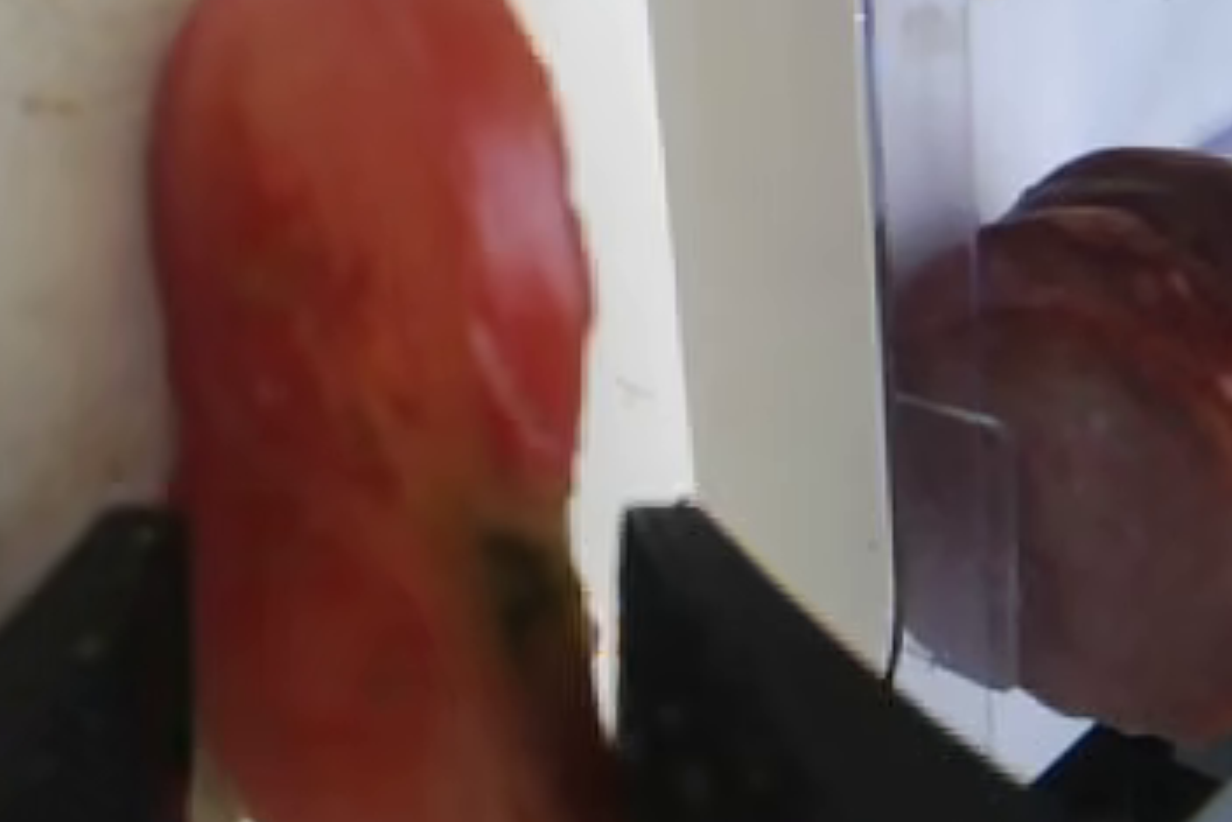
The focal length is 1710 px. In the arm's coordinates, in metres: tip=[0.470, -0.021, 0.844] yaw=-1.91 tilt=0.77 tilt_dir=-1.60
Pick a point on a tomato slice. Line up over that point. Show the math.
Tomato slice: pixel (386, 459)
Where the gripper would land: (411, 628)
Gap right in the image ≈ -0.004 m
Gap up in the image ≈ 0.014 m
Image right, in the arm's axes = (cos(yaw), sin(yaw)) = (cos(-1.91), sin(-1.91)) = (-0.333, -0.943)
Image up, in the arm's axes = (-sin(yaw), cos(yaw)) = (0.943, -0.333)
Move = gap right × image right + gap up × image up = -0.004 × (-0.333, -0.943) + 0.014 × (0.943, -0.333) = (0.015, -0.001) m
Target = tip + move = (0.470, -0.021) + (0.015, -0.001) = (0.485, -0.022) m
Length of the move = √(0.015² + (-0.001)²) = 0.015 m
Lined up already (within 0.02 m)? 0.015 < 0.02, so yes
